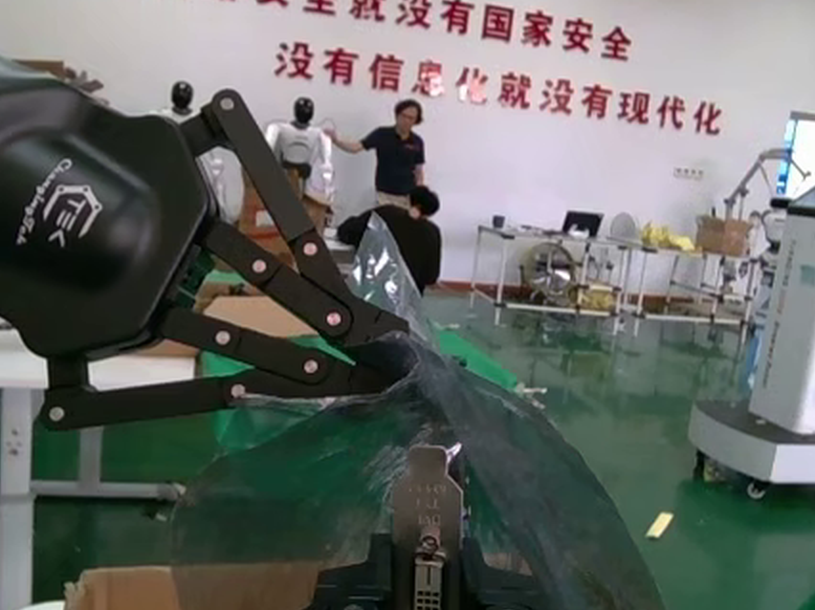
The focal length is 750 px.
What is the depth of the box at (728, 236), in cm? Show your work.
True span: about 35.4 cm
Endpoints: (697, 231), (746, 239)
Span in the image = sqrt((746 - 697)^2 + (239 - 231)^2) = 50 px
Depth = focal length * true span / span in the image = 750 * 35.4 / 50 = 531.0 cm
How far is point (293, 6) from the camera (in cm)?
541.8
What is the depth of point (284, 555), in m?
0.179
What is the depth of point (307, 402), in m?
0.215
